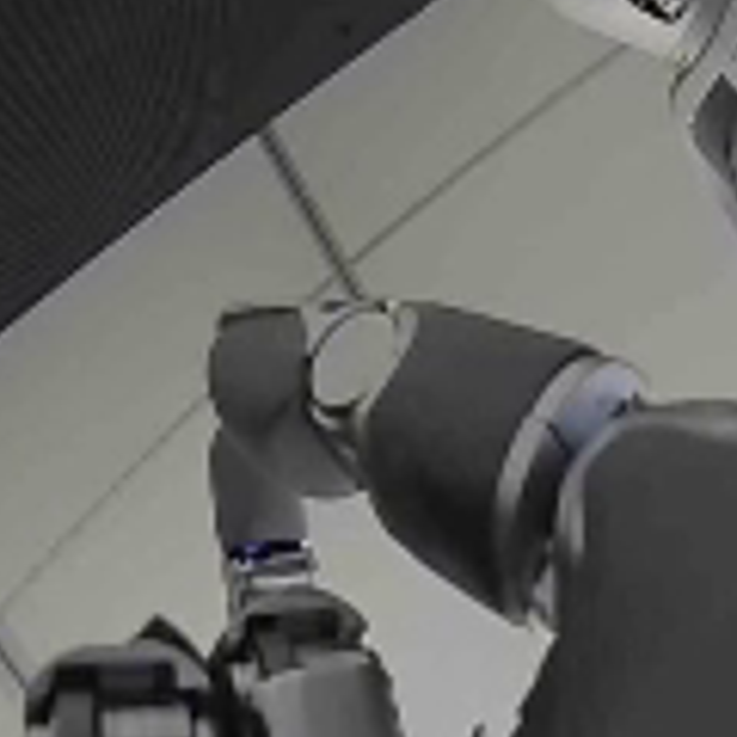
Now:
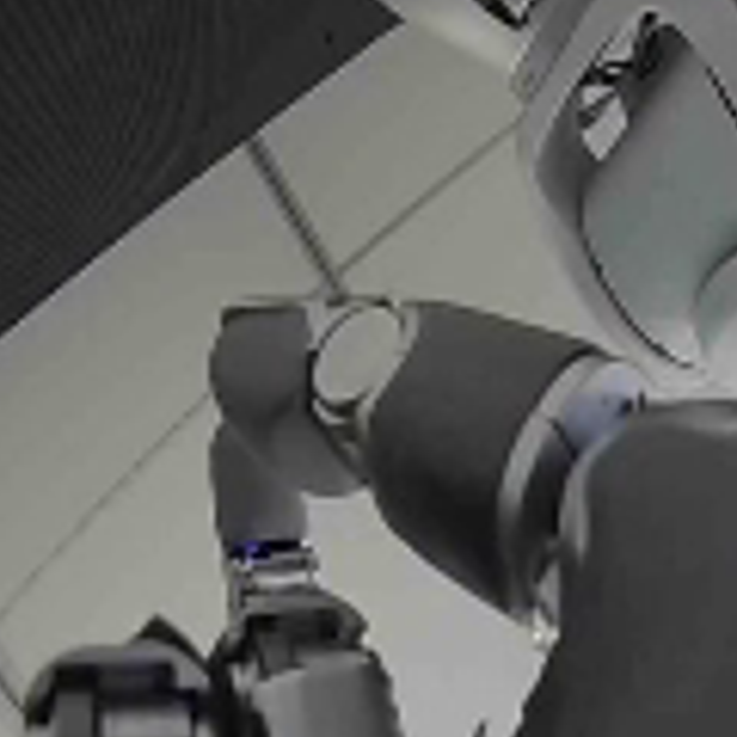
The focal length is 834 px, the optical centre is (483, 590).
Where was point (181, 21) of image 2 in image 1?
[199, 11]
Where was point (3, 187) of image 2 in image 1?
[22, 172]
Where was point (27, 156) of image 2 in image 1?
[46, 142]
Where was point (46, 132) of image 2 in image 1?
[65, 118]
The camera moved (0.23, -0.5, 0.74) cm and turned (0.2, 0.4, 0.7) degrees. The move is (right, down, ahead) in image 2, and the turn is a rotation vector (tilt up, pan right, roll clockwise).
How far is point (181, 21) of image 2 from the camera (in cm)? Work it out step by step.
Match in image 1: (199, 11)
Lens distortion: too large to triangulate
Depth by eye ≈ 50.6 cm
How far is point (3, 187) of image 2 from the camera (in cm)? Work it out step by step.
Match in image 1: (22, 172)
Lens distortion: too large to triangulate
Depth by eye ≈ 49.0 cm
